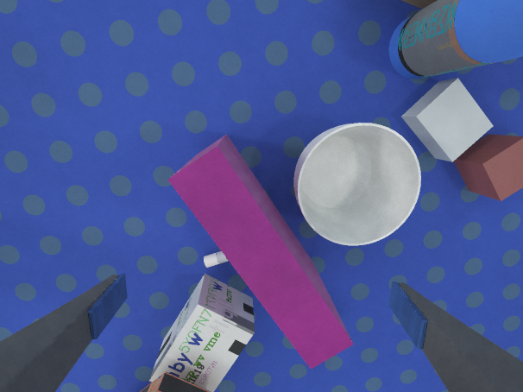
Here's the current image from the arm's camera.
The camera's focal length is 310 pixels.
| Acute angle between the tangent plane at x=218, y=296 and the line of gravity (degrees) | 0 degrees |
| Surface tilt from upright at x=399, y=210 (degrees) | 3 degrees |
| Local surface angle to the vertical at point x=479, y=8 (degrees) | 23 degrees |
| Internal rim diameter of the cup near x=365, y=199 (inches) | 3.3 in |
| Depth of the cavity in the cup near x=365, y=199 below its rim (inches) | 2.2 in |
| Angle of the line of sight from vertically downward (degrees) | 15 degrees |
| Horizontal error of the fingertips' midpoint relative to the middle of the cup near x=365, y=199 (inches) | 3.1 in |
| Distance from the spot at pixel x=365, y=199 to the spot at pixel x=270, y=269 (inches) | 5.3 in |
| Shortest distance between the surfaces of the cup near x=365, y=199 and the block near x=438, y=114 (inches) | 1.3 in |
